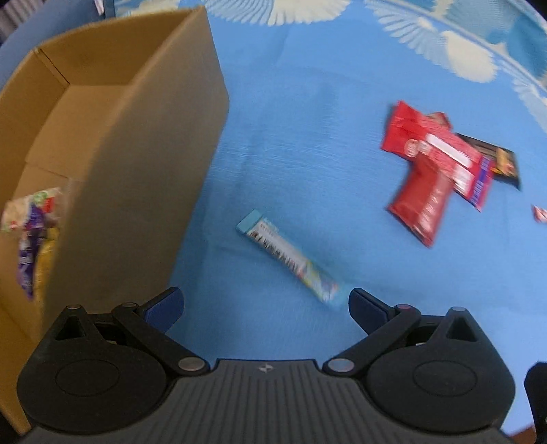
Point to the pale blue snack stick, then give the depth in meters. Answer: x=289, y=255, 0.206m
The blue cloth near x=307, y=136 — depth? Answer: The depth is 0.237m.
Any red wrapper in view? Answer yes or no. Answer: Yes.
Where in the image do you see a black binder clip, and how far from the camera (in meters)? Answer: I can't answer that: there isn't a black binder clip in the photo.
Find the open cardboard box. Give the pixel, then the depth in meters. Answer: x=136, y=153, 0.130m
